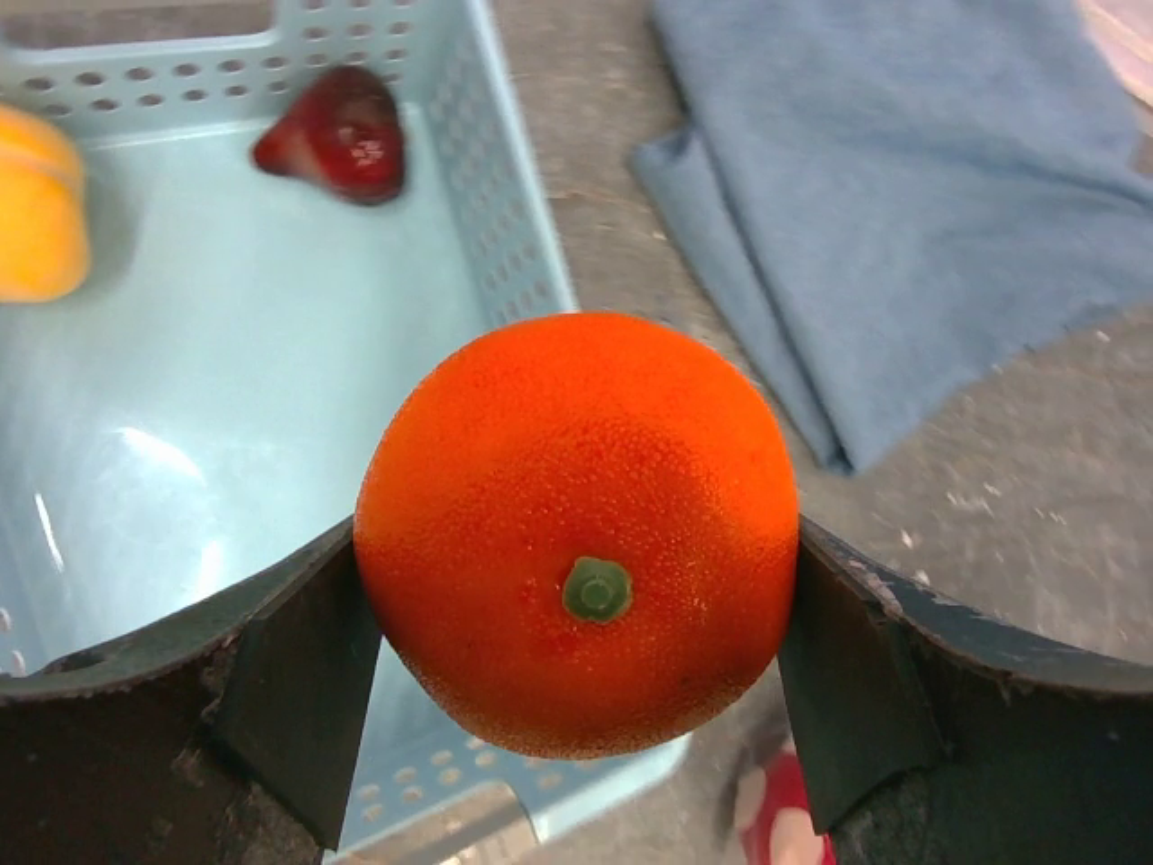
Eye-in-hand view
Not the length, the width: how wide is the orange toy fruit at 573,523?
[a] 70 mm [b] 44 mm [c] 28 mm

a

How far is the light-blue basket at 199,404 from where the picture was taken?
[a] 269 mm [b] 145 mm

a

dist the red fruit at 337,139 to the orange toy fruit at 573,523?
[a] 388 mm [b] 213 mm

b

